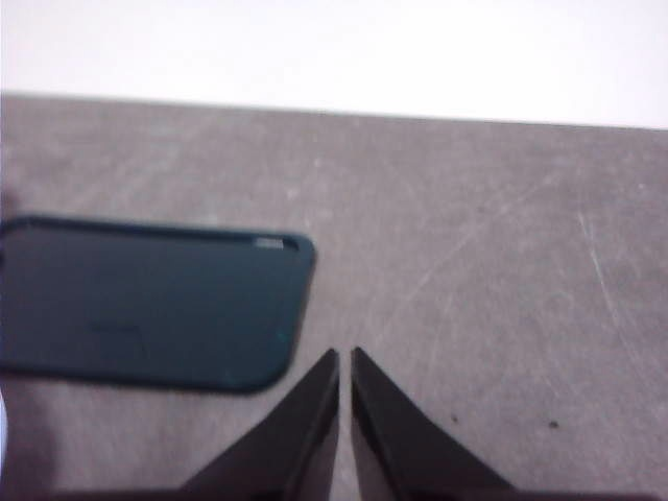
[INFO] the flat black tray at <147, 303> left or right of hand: Left.
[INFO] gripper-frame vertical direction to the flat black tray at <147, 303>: Down.
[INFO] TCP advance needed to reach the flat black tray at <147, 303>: 183 millimeters.
